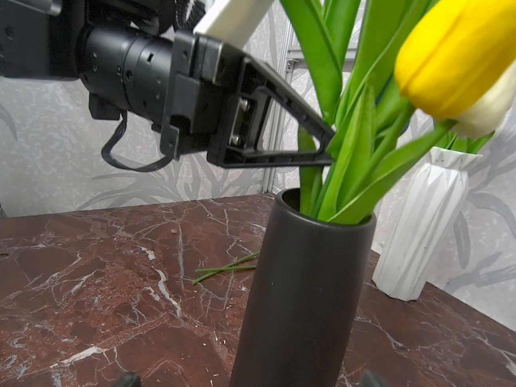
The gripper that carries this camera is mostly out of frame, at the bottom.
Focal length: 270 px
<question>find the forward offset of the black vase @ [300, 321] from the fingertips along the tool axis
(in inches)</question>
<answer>approximately 2.9 in</answer>
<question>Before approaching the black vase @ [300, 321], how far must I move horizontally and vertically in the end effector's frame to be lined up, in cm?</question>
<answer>right 3.8 cm, then down 4.3 cm</answer>
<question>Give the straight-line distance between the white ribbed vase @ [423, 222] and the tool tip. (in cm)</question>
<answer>approximately 43.3 cm</answer>
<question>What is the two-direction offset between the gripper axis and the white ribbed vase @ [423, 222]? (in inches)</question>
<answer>right 11.1 in, then down 3.5 in</answer>
